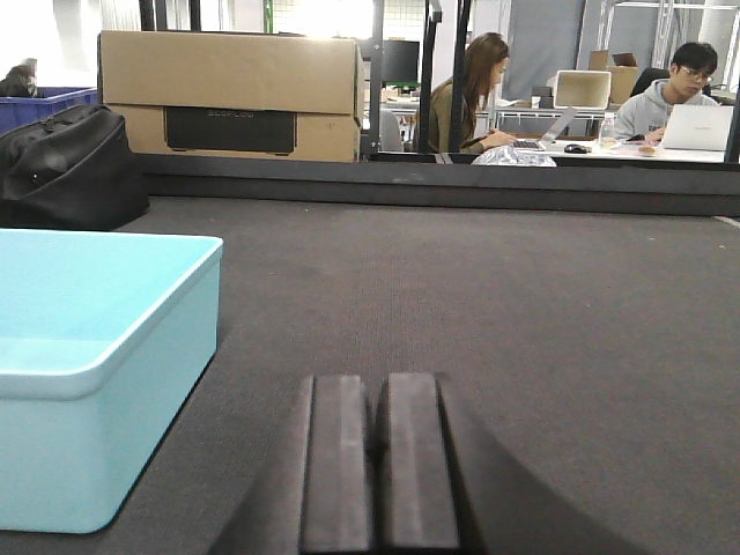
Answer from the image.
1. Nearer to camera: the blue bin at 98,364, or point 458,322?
The blue bin at 98,364.
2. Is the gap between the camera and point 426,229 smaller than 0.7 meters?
No.
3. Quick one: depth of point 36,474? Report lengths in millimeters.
287 millimeters.
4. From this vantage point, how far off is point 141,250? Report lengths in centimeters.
49.6 centimeters.
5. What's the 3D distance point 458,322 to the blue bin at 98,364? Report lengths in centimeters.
38.2 centimeters.
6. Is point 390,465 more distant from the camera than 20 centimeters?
No.
